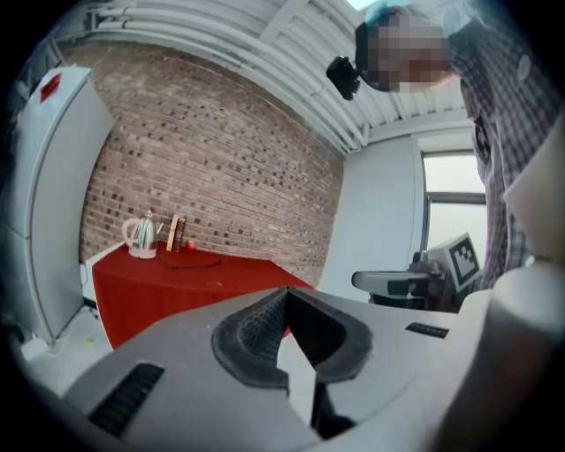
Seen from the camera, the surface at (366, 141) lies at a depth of 146 cm.
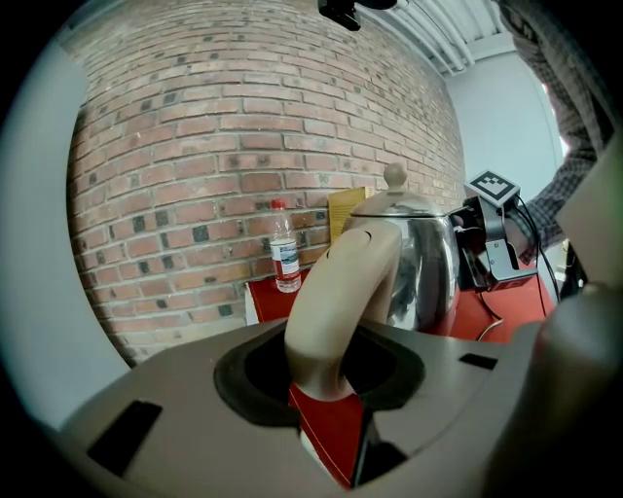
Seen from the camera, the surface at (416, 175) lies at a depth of 64 cm.
